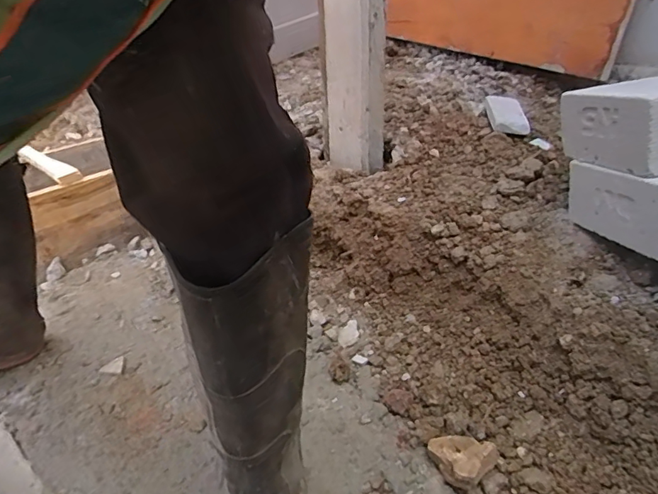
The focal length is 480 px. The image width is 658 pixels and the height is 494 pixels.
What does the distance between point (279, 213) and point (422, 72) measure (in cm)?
111.8

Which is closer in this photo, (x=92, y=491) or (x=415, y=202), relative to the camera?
(x=92, y=491)

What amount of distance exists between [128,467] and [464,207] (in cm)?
59.6

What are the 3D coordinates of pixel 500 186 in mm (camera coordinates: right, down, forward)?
(312, -109, 829)

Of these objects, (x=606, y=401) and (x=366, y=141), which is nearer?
(x=606, y=401)

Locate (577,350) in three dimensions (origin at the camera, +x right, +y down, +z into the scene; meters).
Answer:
(0.314, 0.130, 0.569)

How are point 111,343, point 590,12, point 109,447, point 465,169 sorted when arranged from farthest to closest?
1. point 590,12
2. point 465,169
3. point 111,343
4. point 109,447

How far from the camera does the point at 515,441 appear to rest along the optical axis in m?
0.567

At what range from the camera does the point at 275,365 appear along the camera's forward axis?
36.9 centimetres

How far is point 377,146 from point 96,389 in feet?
2.030

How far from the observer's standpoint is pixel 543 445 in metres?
0.554

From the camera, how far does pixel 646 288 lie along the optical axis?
1.926 feet

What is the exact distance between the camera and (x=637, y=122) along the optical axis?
1.762ft

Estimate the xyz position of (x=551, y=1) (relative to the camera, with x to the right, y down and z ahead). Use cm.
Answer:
(54.3, -59.8, 109.4)

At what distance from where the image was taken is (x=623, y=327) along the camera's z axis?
54.7 cm

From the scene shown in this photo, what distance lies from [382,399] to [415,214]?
29.9cm

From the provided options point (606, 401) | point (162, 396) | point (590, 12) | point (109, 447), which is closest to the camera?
point (606, 401)

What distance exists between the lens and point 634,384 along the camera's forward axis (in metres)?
0.519

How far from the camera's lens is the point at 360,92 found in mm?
863

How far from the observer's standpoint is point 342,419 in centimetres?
62.2

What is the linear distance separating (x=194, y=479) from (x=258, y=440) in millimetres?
251

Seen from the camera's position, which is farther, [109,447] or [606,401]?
[109,447]

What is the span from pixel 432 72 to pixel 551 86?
32.2 centimetres
